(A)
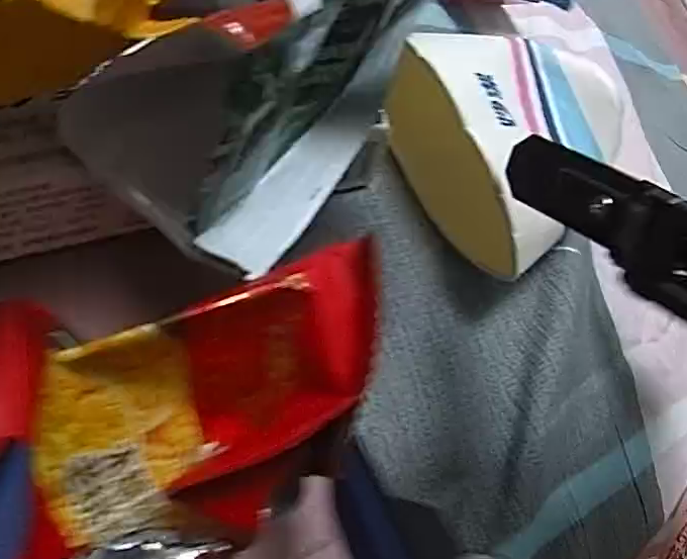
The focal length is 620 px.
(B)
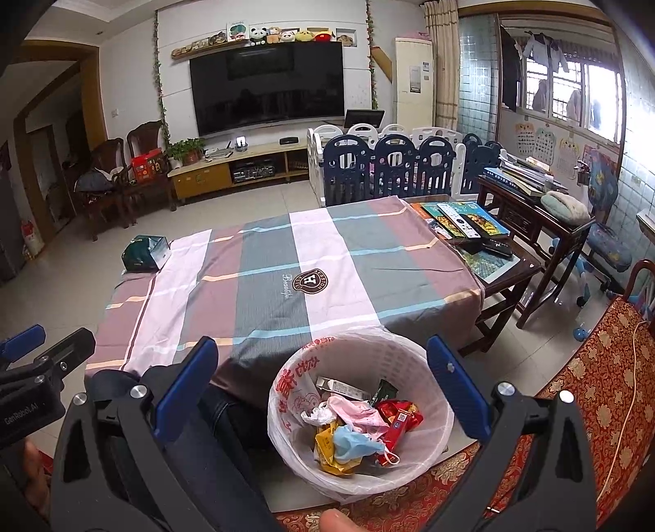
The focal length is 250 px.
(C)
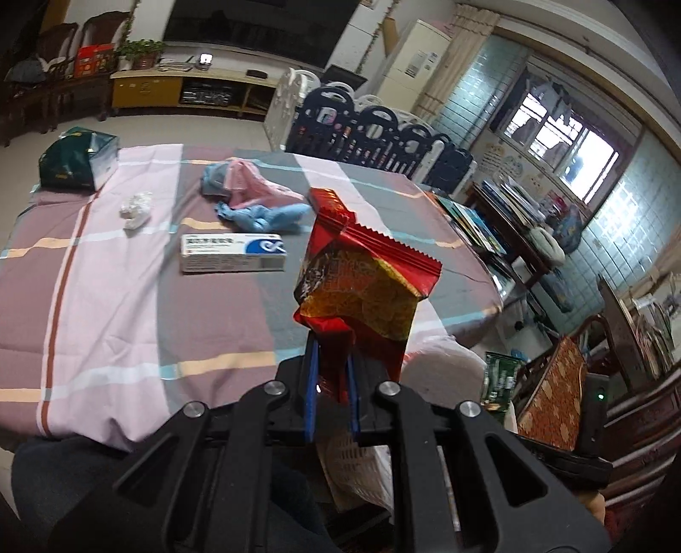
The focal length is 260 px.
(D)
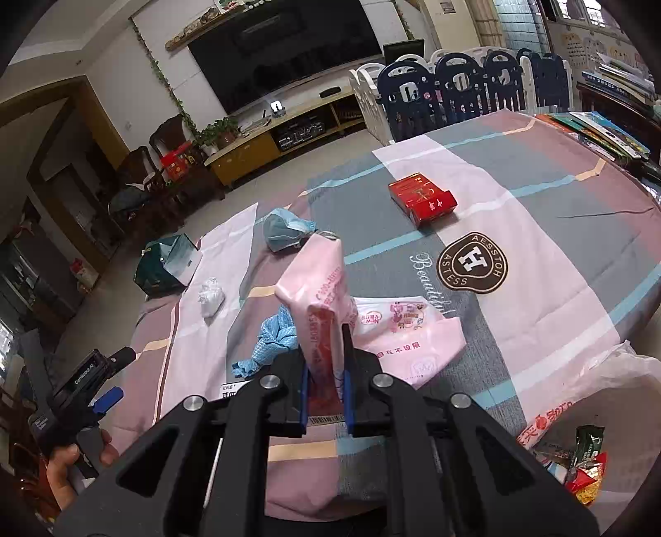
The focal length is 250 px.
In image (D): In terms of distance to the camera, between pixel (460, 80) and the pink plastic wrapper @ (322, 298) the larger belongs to pixel (460, 80).
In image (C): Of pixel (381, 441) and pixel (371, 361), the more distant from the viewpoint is pixel (371, 361).
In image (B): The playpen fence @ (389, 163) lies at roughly 1.747 m from the camera.
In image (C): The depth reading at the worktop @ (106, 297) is 0.210 m.
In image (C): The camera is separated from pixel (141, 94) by 1.285 m.
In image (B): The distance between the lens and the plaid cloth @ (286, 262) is 0.635 m.
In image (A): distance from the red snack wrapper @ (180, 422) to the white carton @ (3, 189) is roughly 0.060 m
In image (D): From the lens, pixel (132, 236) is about 2.260 m away.
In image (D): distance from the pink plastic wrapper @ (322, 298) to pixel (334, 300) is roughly 0.006 m
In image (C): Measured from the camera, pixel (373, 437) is 0.064 m away.
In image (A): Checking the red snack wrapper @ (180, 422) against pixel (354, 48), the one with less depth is the red snack wrapper @ (180, 422).
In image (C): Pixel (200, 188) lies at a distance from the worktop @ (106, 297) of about 0.247 m.
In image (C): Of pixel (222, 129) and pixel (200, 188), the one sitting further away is pixel (222, 129).
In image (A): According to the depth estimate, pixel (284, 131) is 0.135 m from the camera.
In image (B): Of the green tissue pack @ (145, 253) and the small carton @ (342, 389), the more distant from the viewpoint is the green tissue pack.
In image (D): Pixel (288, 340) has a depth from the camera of 0.238 m.
